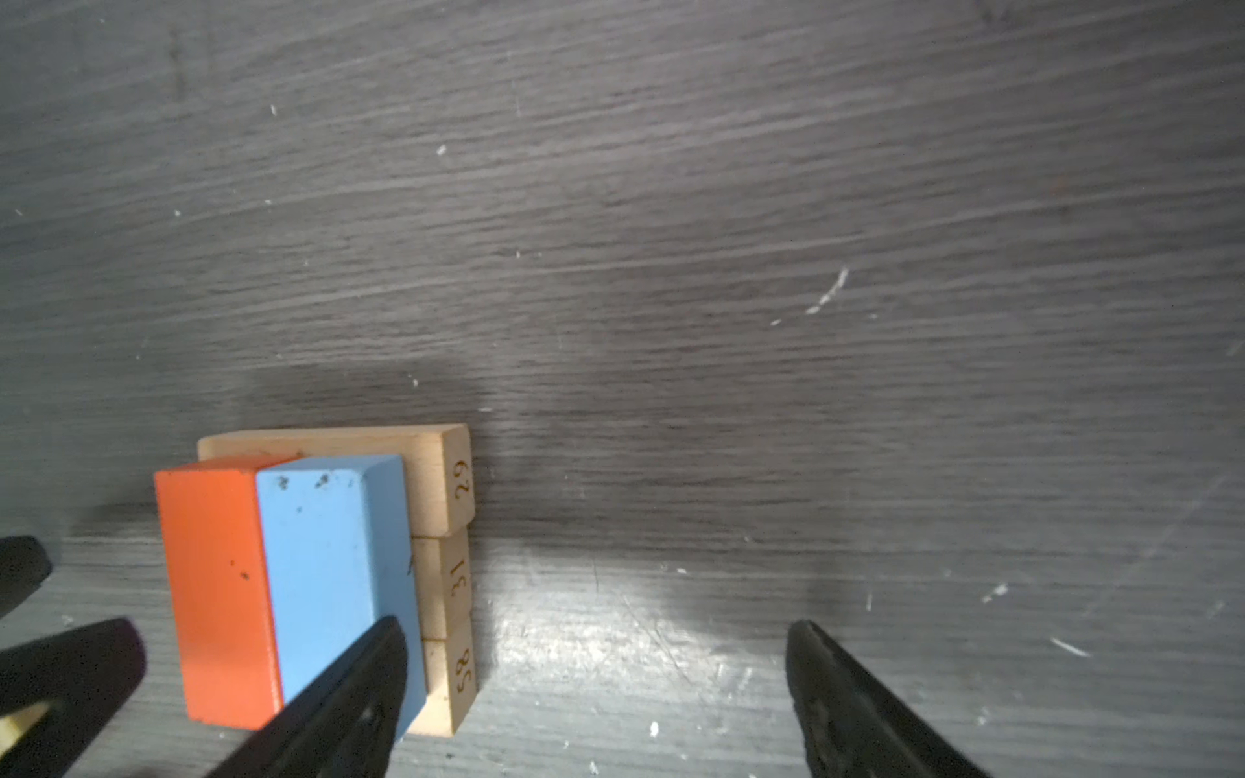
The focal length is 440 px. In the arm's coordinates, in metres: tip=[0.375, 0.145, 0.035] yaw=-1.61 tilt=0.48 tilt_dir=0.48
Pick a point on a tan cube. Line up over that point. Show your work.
Tan cube: at (447, 655)
Spot straight below the gripper: (617, 591)
Offset right in the picture ≈ -0.041 m
Offset up in the picture ≈ -0.014 m
Picture right, in the arm's axes = (cos(yaw), sin(yaw)) = (cos(-1.61), sin(-1.61)) = (-0.039, -0.999)
Picture up, in the arm's axes = (-sin(yaw), cos(yaw)) = (0.999, -0.039)
Move = offset right × picture right + offset up × picture up = -0.041 × (-0.039, -0.999) + (-0.014) × (0.999, -0.039) = (-0.012, 0.042) m
Goal = tip + move = (0.375, 0.145) + (-0.012, 0.042) = (0.363, 0.187) m
Length of the move = √((-0.012)² + 0.042²) = 0.044 m
Lined up to begin with (within 0.02 m)? 0.044 ≥ 0.02, so no
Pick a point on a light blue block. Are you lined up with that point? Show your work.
Light blue block: at (339, 557)
Spot straight below the gripper: (617, 591)
Offset right in the picture ≈ -0.057 m
Offset up in the picture ≈ 0.016 m
Picture right, in the arm's axes = (cos(yaw), sin(yaw)) = (cos(-1.61), sin(-1.61)) = (-0.039, -0.999)
Picture up, in the arm's axes = (-sin(yaw), cos(yaw)) = (0.999, -0.039)
Move = offset right × picture right + offset up × picture up = -0.057 × (-0.039, -0.999) + 0.016 × (0.999, -0.039) = (0.018, 0.056) m
Goal = tip + move = (0.375, 0.145) + (0.018, 0.056) = (0.393, 0.201) m
Length of the move = √(0.018² + 0.056²) = 0.059 m
Lined up (within 0.02 m)? 0.059 ≥ 0.02, so no
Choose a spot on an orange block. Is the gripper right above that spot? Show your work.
Orange block: at (205, 493)
Spot straight below the gripper: (617, 591)
Offset right in the picture ≈ -0.092 m
Offset up in the picture ≈ 0.028 m
Picture right, in the arm's axes = (cos(yaw), sin(yaw)) = (cos(-1.61), sin(-1.61)) = (-0.039, -0.999)
Picture up, in the arm's axes = (-sin(yaw), cos(yaw)) = (0.999, -0.039)
Move = offset right × picture right + offset up × picture up = -0.092 × (-0.039, -0.999) + 0.028 × (0.999, -0.039) = (0.032, 0.091) m
Goal = tip + move = (0.375, 0.145) + (0.032, 0.091) = (0.407, 0.236) m
Length of the move = √(0.032² + 0.091²) = 0.096 m
Lined up (within 0.02 m)? 0.096 ≥ 0.02, so no
